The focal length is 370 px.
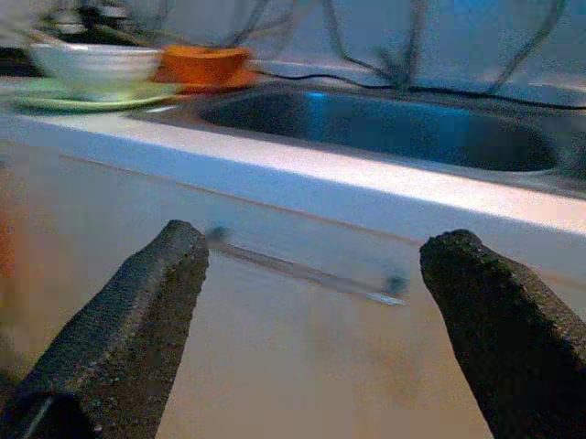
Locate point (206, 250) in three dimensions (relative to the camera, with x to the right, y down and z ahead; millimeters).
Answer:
(-22, 10, 100)

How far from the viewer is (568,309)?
0.065 metres

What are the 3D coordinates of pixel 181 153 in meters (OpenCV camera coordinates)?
(-0.101, -0.057, 0.347)

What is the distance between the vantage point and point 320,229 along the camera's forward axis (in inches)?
12.47

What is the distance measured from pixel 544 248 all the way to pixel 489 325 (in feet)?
0.677

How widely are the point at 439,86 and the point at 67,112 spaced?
632 millimetres

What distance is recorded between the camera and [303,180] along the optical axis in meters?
0.300

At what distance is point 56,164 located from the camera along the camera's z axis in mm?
448

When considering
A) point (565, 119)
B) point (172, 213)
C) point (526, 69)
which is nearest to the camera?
point (172, 213)

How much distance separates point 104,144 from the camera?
39.2cm

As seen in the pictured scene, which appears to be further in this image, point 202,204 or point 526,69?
point 526,69

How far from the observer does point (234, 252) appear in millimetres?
362

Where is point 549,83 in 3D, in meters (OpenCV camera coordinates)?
(0.455, -0.226, 0.636)

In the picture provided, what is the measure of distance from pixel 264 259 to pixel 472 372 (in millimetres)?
278

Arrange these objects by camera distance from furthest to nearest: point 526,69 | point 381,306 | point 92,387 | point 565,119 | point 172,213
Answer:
point 526,69, point 565,119, point 172,213, point 381,306, point 92,387

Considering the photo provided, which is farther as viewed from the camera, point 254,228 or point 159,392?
point 254,228

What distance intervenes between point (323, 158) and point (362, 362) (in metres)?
0.203

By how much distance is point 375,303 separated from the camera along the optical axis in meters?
0.324

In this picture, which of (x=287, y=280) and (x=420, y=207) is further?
(x=287, y=280)

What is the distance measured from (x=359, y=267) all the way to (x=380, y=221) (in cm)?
5.3

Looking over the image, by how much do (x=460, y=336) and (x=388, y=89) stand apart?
0.722 meters

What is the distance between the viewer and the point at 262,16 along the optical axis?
795 millimetres

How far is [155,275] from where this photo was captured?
0.072 metres
